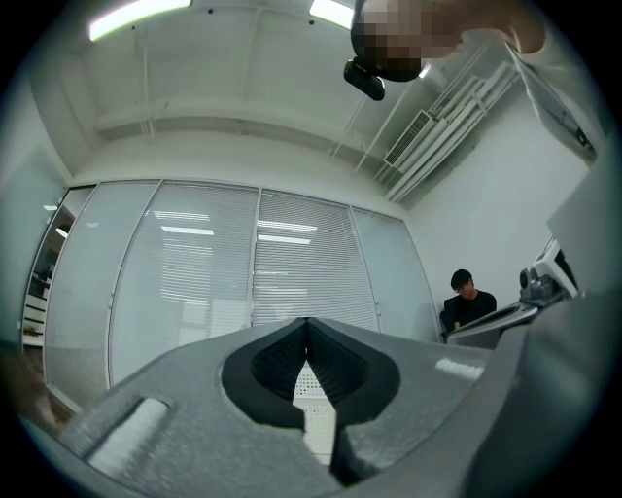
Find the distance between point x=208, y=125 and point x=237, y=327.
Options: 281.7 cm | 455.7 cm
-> 281.7 cm
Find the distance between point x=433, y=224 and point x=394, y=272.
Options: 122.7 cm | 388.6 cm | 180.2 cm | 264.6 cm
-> 122.7 cm
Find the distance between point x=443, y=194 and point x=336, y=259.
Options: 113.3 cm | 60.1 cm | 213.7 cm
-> 213.7 cm
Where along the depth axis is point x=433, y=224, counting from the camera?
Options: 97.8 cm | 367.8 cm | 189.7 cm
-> 189.7 cm
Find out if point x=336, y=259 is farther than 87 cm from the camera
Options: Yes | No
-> Yes
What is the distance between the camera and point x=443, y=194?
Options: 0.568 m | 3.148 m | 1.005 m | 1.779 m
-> 1.779 m
